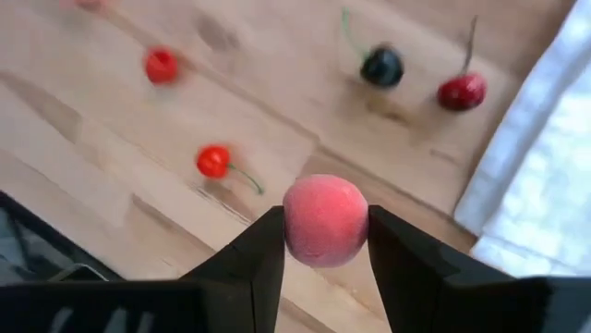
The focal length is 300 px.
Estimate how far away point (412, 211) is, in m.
0.204
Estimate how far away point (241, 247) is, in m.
0.073
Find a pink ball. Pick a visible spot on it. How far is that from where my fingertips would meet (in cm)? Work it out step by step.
Where the fingertips would meet: pixel (330, 218), depth ≈ 10.9 cm
Pink ball: pixel (325, 203), depth ≈ 9.8 cm
Forward = object depth − fingertip depth = 9.8 − 10.9 = -1.1 cm
Right of the fingertips ≈ -0.3 cm
Down from the fingertips ≈ -0.7 cm
Straight-line distance = √(forward² + right² + down²) = √((-1.1)² + (-0.3)² + (-0.7)²) = 1.3 cm
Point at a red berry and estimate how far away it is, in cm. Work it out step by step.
Position in the image: (463, 92)
Edges: (457, 77), (467, 109)
Span in the image = √((467 − 457)² + (109 − 77)²) = 34 px
Physical span ≈ 1.9 cm
Depth = focal length × physical span / span in the image = 300 × 1.9 / 34 = 16.8 cm
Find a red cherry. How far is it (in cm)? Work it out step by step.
Position in the image: (161, 58)
Edges: (161, 47), (161, 83)
Span in the image = 83 − 47 = 36 px
Physical span ≈ 2.5 cm
Depth = focal length × physical span / span in the image = 300 × 2.5 / 36 = 20.8 cm
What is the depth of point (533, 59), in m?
0.165
